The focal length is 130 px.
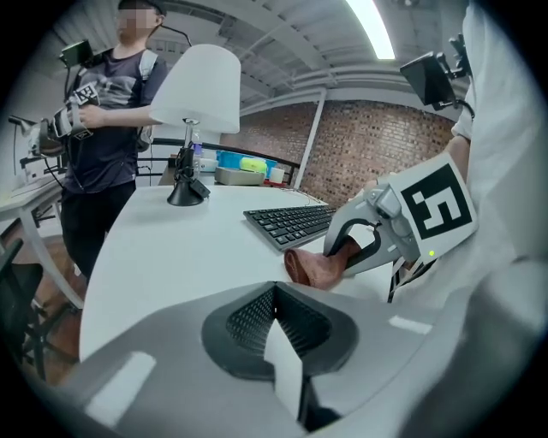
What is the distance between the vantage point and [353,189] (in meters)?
1.813

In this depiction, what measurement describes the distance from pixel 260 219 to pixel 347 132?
238.3 cm

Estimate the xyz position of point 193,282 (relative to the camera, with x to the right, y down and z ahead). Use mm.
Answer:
(-89, 71, 121)

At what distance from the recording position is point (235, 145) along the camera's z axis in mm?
4430

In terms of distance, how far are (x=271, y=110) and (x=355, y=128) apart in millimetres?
2468

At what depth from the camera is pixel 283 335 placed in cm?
9.5

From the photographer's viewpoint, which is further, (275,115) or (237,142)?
(237,142)

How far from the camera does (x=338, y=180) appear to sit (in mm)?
1964

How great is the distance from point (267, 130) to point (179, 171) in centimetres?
366.9

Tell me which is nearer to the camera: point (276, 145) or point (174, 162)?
point (174, 162)

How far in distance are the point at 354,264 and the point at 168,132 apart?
18.765 ft

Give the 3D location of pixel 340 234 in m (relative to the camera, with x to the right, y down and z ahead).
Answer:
(0.095, 0.023, 0.174)

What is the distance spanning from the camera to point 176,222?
0.685 ft

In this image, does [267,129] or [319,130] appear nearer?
[319,130]

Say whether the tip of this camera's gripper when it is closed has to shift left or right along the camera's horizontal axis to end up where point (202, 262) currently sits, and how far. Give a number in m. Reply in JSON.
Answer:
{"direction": "left", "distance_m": 0.101}

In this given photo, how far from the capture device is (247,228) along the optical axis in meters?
0.255

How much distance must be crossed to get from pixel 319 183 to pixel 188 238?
2347 millimetres

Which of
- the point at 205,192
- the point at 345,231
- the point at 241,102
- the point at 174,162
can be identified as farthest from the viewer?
the point at 241,102

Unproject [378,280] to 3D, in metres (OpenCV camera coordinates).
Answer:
(0.192, 0.114, 0.188)

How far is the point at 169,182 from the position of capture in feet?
1.368

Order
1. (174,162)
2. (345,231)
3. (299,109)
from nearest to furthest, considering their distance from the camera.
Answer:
(345,231) → (174,162) → (299,109)

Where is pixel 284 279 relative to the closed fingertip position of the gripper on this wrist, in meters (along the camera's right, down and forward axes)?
(0.006, 0.026, 0.051)

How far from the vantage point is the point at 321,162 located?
2137 millimetres

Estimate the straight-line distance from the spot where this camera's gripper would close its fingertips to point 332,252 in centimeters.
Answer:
11.1

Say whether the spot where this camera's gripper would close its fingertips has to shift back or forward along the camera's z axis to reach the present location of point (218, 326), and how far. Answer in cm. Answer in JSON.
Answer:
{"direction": "back", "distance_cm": 6.3}

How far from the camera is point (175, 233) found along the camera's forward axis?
0.181 metres

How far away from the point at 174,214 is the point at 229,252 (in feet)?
0.533
